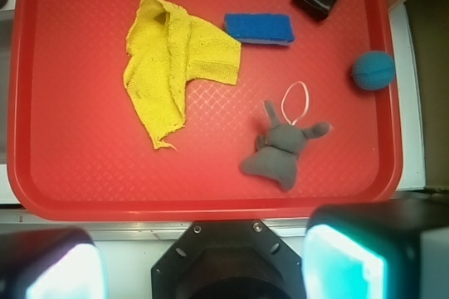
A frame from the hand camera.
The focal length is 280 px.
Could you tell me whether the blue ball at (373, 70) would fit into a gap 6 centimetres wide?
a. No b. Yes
b.
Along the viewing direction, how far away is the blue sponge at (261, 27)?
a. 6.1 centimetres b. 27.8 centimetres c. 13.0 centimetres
b.
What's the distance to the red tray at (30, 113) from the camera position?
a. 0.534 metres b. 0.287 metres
b.
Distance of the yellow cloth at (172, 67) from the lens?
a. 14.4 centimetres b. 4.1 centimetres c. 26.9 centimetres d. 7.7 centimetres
c.
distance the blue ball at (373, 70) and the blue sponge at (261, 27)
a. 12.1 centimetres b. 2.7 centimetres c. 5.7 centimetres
a.
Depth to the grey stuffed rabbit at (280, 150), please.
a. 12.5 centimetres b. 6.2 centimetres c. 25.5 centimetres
c.
